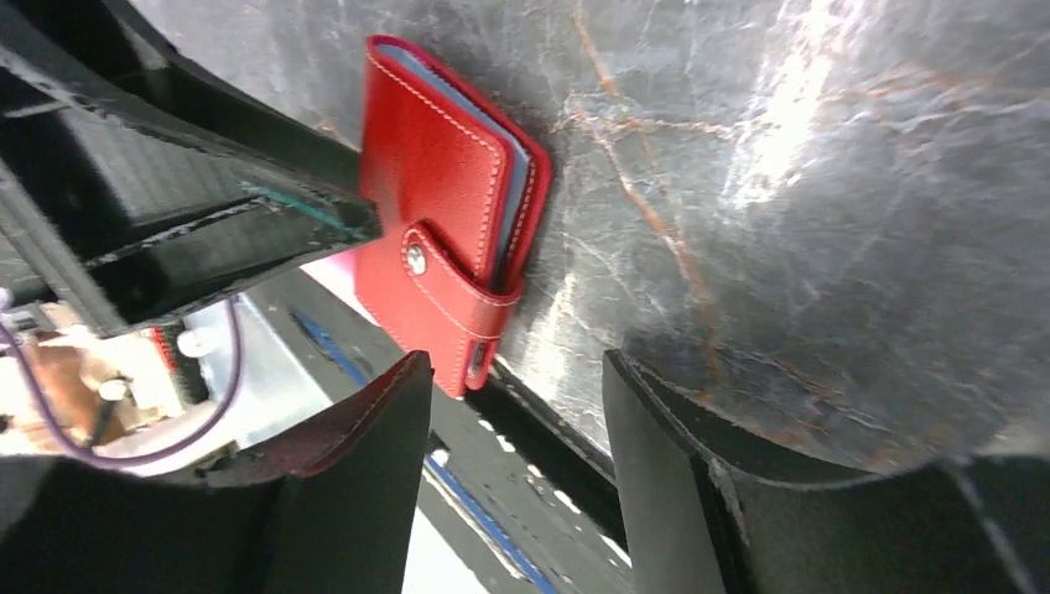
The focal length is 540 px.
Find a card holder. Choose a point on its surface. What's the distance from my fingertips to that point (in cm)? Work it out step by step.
Where the fingertips would meet: at (518, 360), depth ≈ 14.9 cm
Card holder: at (440, 197), depth ≈ 15.9 cm
Forward = object depth - fingertip depth = 15.9 - 14.9 = 1.0 cm
Right of the fingertips ≈ -2.3 cm
Down from the fingertips ≈ -4.7 cm
Straight-line distance = √(forward² + right² + down²) = √(1.0² + (-2.3)² + (-4.7)²) = 5.3 cm
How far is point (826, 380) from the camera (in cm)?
10.9
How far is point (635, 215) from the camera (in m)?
0.130
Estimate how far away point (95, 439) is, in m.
1.235
